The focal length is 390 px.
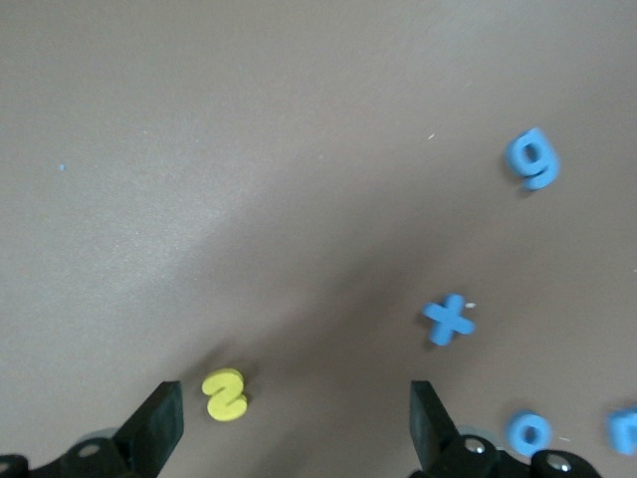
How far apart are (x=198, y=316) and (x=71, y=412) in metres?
0.077

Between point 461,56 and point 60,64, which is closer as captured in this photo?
point 60,64

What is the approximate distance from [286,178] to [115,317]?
0.371ft

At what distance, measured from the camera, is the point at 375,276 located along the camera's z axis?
21.9 cm

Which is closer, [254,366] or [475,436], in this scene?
[475,436]

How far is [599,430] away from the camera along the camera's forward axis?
0.799 ft

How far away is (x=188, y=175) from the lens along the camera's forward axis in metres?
0.201

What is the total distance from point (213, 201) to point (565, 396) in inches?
9.60

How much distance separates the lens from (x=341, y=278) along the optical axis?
0.215 meters

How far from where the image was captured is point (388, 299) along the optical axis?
0.723 ft

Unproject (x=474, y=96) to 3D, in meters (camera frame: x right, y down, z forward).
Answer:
(0.091, -0.088, 0.230)

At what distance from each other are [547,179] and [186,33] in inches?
8.75

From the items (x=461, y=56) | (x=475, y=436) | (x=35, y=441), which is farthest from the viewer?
(x=461, y=56)

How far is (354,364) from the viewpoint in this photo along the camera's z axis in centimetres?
21.7

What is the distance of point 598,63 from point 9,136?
340mm

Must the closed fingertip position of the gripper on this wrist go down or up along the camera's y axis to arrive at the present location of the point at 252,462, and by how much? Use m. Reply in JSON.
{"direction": "down", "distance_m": 0.056}

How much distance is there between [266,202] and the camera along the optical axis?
0.208 m

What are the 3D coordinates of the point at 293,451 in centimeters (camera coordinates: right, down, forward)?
(-1.6, 11.4, 21.1)

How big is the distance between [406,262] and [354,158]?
2.60 inches

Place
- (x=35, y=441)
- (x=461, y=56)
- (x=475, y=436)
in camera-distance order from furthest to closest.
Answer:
(x=461, y=56), (x=35, y=441), (x=475, y=436)

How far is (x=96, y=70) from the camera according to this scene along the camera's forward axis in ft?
0.634

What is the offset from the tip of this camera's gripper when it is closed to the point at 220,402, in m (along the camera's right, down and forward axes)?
(-0.042, 0.020, 0.034)

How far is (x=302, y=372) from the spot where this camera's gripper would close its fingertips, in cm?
4.8

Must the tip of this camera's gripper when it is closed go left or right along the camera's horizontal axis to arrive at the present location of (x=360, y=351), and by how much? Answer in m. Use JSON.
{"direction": "right", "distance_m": 0.032}

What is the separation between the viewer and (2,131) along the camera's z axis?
0.611 feet

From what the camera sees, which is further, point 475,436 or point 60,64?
point 60,64

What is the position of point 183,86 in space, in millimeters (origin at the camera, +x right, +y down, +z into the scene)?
(-72, -82, 201)
